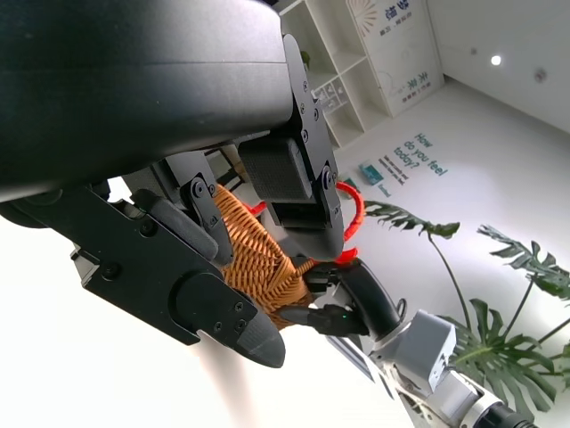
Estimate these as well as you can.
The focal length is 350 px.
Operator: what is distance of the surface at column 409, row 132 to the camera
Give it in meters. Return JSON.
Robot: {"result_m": 3.844}
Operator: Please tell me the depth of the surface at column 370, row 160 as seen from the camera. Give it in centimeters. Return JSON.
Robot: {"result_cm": 391.1}
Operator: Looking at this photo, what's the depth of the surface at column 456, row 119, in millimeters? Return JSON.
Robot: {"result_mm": 3611}
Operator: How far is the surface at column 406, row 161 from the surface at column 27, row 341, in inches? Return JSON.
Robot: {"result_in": 147.4}
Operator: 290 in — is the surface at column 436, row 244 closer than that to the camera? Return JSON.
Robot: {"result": true}
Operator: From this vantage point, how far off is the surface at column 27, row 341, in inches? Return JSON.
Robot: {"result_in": 8.1}
